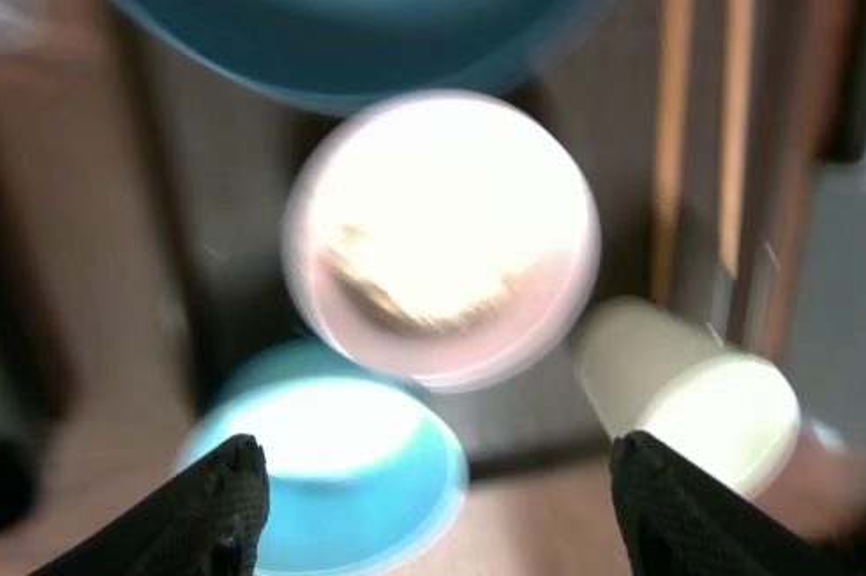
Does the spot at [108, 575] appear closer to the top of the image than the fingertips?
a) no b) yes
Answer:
a
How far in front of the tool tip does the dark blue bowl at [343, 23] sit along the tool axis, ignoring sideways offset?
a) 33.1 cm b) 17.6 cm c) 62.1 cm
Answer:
b
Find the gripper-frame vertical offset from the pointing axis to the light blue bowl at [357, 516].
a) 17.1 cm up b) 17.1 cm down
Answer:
b
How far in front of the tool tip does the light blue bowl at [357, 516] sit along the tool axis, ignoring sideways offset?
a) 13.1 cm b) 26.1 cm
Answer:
a
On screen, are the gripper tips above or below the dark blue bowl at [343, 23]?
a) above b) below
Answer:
b
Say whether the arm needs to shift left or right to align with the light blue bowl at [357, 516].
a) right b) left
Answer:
b
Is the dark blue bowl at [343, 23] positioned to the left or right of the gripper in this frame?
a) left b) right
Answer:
a
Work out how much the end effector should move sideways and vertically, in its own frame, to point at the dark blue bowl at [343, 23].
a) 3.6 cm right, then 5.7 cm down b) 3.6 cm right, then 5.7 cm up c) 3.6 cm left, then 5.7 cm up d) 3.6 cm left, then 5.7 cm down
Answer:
c
